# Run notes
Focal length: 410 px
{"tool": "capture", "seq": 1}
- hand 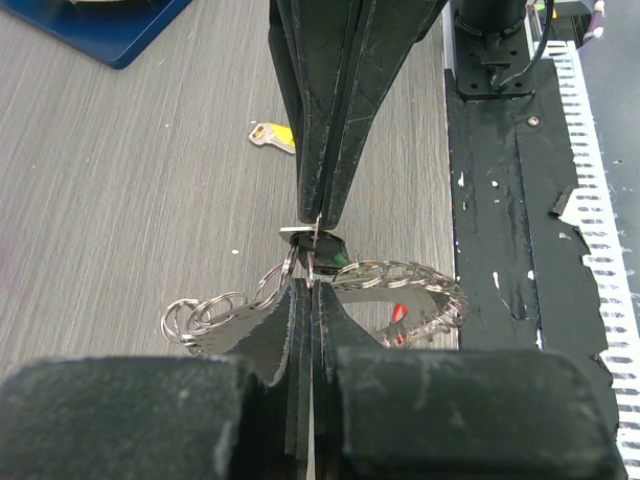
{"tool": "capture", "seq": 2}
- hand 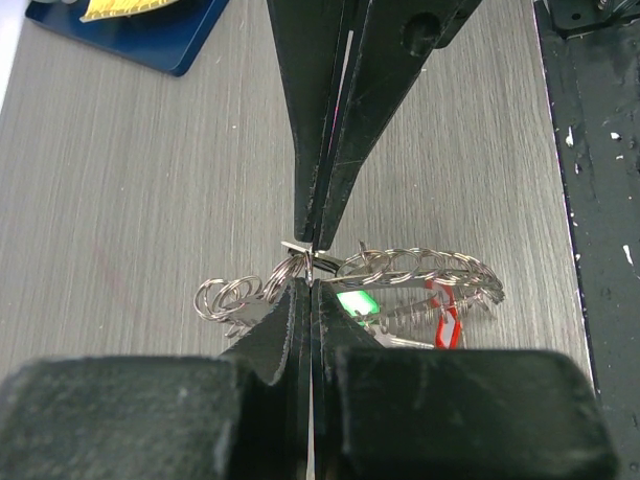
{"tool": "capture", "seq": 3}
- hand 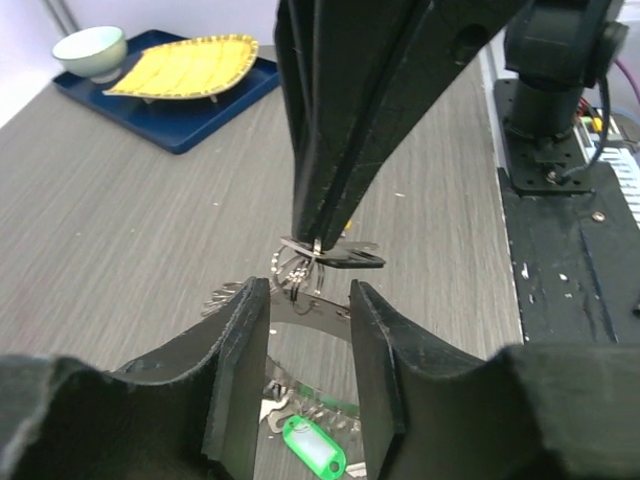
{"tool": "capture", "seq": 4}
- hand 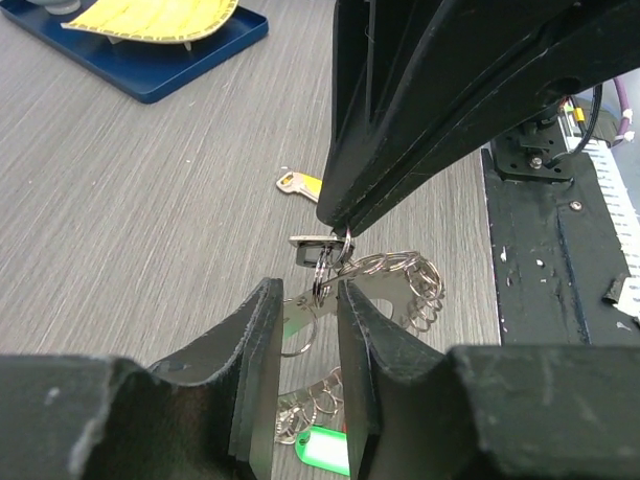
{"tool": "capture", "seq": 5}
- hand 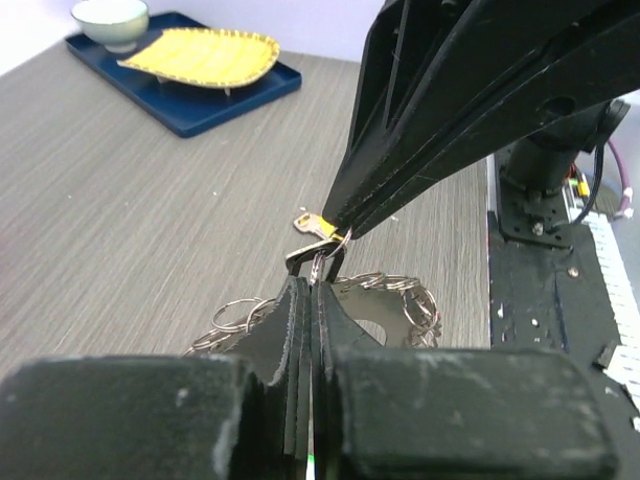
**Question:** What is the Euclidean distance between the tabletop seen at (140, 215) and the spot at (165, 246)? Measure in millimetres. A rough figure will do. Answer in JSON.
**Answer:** {"answer_mm": 53}

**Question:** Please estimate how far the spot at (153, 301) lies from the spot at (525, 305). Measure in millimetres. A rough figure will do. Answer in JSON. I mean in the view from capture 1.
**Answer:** {"answer_mm": 308}

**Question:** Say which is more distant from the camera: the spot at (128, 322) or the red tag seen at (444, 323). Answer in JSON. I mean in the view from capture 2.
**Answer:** {"answer": "spot at (128, 322)"}

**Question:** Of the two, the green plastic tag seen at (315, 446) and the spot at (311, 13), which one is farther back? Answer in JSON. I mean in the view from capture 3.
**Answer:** {"answer": "green plastic tag seen at (315, 446)"}

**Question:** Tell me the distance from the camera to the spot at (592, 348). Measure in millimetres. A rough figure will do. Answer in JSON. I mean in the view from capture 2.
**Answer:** {"answer_mm": 267}

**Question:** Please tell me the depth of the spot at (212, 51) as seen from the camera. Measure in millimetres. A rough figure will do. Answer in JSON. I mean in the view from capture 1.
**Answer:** {"answer_mm": 471}

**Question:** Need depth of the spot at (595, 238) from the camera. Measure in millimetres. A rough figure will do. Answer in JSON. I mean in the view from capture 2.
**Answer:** {"answer_mm": 282}

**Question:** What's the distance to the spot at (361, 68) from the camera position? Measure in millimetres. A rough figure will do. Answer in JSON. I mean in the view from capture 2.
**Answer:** {"answer_mm": 98}

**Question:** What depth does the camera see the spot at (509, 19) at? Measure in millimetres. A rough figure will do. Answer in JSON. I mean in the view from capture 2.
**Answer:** {"answer_mm": 348}

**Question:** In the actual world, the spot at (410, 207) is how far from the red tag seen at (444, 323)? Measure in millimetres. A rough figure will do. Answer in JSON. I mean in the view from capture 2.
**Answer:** {"answer_mm": 97}

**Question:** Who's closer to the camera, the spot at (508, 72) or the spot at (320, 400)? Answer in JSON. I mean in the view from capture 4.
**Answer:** {"answer": "spot at (508, 72)"}

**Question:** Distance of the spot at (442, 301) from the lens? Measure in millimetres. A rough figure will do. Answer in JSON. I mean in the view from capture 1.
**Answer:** {"answer_mm": 191}

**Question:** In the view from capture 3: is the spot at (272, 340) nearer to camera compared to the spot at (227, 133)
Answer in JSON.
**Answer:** {"answer": true}

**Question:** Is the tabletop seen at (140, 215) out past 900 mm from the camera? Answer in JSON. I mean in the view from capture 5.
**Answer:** {"answer": false}

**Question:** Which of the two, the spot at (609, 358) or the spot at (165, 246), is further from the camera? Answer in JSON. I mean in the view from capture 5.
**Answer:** {"answer": "spot at (165, 246)"}

